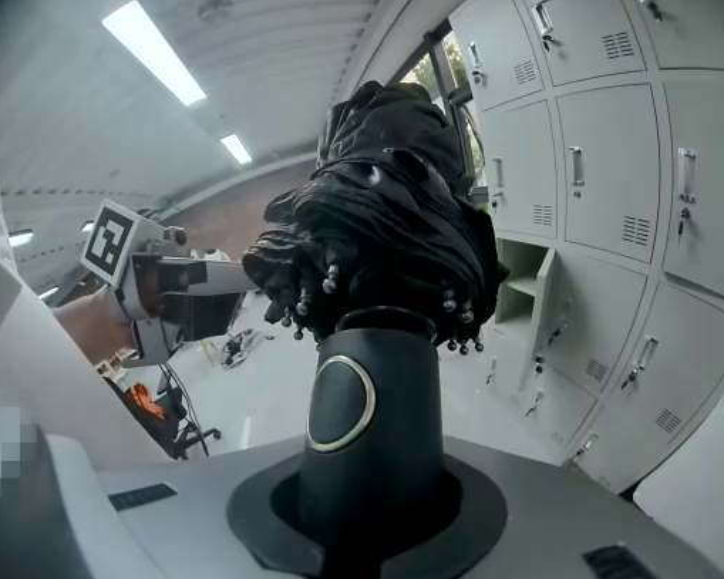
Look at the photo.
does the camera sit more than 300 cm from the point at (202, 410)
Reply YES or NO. NO.
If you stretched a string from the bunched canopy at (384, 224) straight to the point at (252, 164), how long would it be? 538.2 cm.
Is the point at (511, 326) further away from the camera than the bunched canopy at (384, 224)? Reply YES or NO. YES.
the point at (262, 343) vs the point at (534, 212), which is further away The point at (262, 343).
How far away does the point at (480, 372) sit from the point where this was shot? 128.6 cm.
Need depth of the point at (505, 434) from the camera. 84.0 cm.
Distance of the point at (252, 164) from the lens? 411.7 cm.
